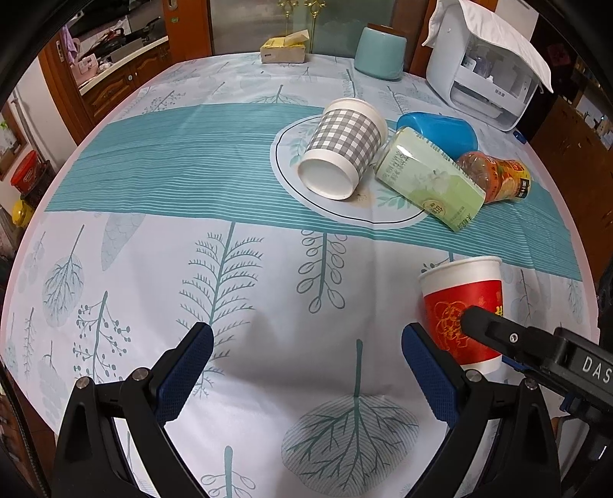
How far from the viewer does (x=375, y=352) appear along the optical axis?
0.158 metres

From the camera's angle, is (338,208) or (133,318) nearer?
(133,318)

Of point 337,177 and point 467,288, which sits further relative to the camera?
point 337,177

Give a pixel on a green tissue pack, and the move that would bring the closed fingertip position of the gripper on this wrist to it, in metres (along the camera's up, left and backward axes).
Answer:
(429, 180), offset (0.105, -0.110, -0.049)

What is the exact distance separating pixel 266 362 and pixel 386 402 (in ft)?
0.304

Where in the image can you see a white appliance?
(486, 65)

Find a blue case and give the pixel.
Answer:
(440, 128)

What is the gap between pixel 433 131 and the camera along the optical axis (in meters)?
0.217

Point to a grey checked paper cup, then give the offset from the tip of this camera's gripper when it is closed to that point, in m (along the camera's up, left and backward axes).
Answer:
[343,147], offset (0.125, -0.031, -0.042)

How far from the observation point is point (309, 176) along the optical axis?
0.200 m

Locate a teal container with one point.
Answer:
[379, 51]

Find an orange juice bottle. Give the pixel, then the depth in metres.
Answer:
(494, 176), 0.185 metres

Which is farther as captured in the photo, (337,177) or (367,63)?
(367,63)

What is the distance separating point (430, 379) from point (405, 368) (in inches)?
3.50

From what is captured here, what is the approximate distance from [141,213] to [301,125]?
221 mm

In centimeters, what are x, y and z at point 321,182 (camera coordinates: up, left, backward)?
(6.9, -1.4, -20.2)

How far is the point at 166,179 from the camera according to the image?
0.726ft

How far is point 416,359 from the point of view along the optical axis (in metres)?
0.091

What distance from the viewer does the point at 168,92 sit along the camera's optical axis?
0.335 metres

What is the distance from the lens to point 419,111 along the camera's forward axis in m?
0.337

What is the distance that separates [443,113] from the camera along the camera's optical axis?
35.2 centimetres

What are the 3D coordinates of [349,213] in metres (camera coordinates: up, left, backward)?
(0.042, -0.040, -0.211)

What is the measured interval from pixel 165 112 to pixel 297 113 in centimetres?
23.5
